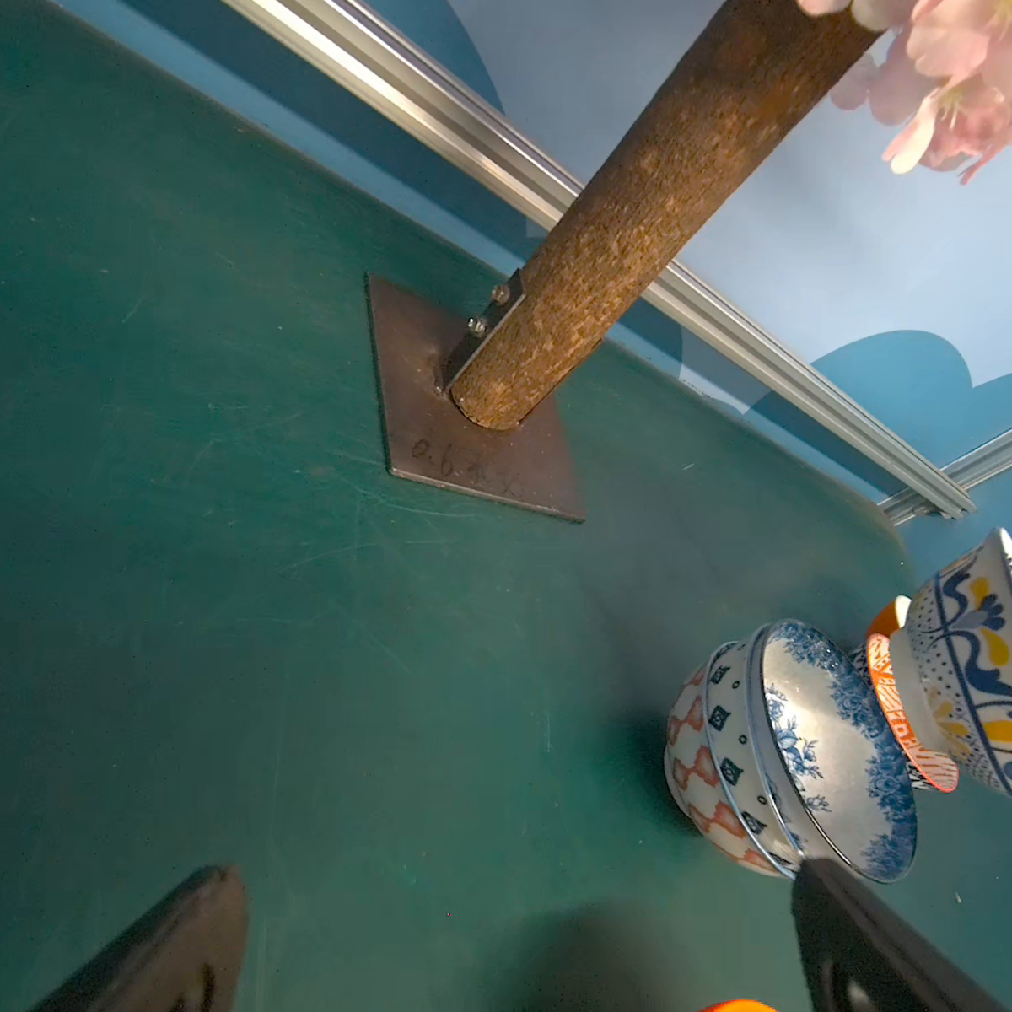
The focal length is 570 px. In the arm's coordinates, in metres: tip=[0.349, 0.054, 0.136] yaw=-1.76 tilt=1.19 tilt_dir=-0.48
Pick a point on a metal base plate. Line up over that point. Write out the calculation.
Metal base plate: pixel (512, 469)
Spot straight below the gripper: (288, 921)
Gap right in the image ~ 0.078 m
Gap up in the image ~ 0.215 m
Image right, in the arm's axes = (cos(yaw), sin(yaw)) = (cos(-1.76), sin(-1.76)) = (-0.188, -0.982)
Image up, in the arm's axes = (-sin(yaw), cos(yaw)) = (0.982, -0.188)
Move = gap right * image right + gap up * image up = 0.078 * (-0.188, -0.982) + 0.215 * (0.982, -0.188) = (0.196, -0.117) m
New position = tip + move = (0.349, 0.054) + (0.196, -0.117) = (0.545, -0.063) m
Distance to move = sqrt(0.196**2 + (-0.117)**2) = 0.228 m
Lined up to begin with (within 0.02 m)? 0.228 >= 0.02, so no
